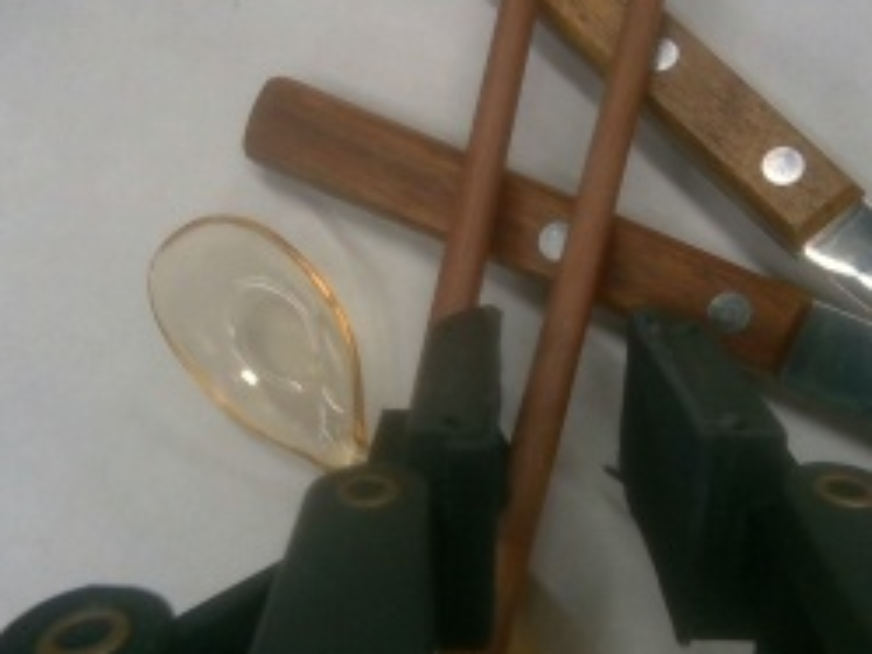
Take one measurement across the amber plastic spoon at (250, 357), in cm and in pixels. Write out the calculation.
Real size ≈ 2.9 cm
Edges: (203, 393), (335, 294)
Apparent size = √((335 - 203)² + (393 - 294)²) = 165 px
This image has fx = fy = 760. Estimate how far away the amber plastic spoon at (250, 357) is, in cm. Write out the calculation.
Distance = focal length × real size / apparent size = 760 × 2.9 / 165 = 13.4 cm
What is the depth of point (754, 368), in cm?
10.8
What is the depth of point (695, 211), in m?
0.125
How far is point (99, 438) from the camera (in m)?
0.137
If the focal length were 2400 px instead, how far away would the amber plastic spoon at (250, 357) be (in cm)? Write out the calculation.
Distance = focal length × real size / apparent size = 2400 × 2.9 / 165 = 42.2 cm
